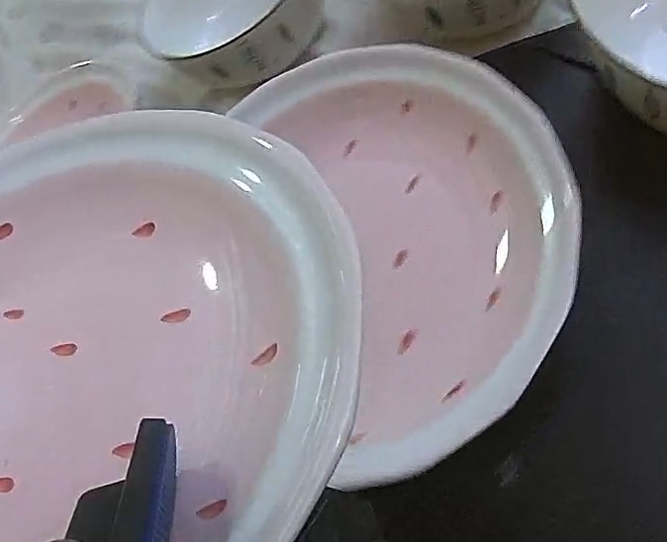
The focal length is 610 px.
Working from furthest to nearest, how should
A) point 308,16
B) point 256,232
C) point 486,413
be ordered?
point 308,16 > point 486,413 > point 256,232

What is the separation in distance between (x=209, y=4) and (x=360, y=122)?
0.512 ft

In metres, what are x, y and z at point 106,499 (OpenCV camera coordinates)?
(-0.035, 0.036, 0.086)

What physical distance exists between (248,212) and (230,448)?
0.171ft

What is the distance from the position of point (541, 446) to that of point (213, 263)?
0.472 feet

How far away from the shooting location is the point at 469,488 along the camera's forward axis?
0.216 m

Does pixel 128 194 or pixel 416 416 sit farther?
pixel 416 416

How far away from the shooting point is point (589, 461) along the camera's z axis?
20.2 centimetres

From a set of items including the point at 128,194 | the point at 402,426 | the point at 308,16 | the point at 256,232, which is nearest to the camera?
the point at 256,232

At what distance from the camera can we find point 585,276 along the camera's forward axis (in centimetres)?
22.8

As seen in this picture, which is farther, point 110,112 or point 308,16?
point 110,112

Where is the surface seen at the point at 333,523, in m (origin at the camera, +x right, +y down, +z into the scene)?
(0.001, 0.038, 0.087)

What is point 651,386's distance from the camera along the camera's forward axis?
0.202 meters

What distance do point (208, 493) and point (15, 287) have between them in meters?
0.095

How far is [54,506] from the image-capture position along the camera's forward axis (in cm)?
12.4

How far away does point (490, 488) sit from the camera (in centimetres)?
21.3

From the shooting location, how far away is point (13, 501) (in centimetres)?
12.7

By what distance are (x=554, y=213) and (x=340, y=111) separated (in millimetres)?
119

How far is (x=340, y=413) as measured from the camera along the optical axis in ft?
0.325

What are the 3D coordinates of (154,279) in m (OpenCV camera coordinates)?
(-0.044, 0.002, 0.147)

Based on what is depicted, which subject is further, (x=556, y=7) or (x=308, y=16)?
(x=308, y=16)

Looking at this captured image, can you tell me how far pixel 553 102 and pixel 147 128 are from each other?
0.187 meters

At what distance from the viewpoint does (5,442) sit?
13.7 cm
